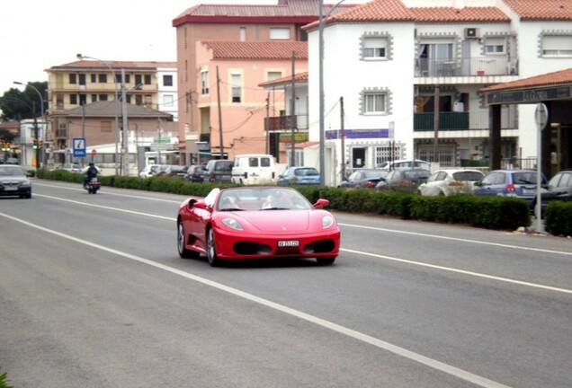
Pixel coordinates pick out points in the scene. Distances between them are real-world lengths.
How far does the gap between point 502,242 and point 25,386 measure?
48.9 feet

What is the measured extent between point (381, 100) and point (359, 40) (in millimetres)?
3758

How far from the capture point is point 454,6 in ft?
212

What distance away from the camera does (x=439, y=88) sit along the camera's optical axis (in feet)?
206

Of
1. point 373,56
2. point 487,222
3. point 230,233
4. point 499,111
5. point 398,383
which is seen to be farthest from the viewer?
point 373,56

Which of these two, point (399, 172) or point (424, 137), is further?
point (424, 137)

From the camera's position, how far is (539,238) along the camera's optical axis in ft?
74.1

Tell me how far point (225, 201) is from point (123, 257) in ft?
8.26

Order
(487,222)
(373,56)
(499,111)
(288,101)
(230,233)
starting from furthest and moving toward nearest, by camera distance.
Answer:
(288,101) → (373,56) → (499,111) → (487,222) → (230,233)

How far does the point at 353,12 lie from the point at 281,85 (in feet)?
52.2

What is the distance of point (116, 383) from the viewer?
25.5 feet

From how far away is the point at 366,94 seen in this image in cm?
6175

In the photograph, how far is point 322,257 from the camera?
1595cm

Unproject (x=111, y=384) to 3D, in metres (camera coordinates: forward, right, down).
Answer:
(7.70, -1.28, 1.41)

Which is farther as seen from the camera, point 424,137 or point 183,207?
point 424,137

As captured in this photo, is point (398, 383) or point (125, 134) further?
point (125, 134)

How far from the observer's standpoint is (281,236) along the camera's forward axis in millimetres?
15500

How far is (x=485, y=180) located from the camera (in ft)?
109

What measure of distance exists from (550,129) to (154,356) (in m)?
34.2

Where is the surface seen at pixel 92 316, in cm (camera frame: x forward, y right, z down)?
(1116, -207, 131)

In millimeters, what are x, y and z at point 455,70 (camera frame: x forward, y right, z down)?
(61969, 10071, -7346)

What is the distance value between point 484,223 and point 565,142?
1949 centimetres

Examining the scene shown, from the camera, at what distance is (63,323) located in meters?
10.7
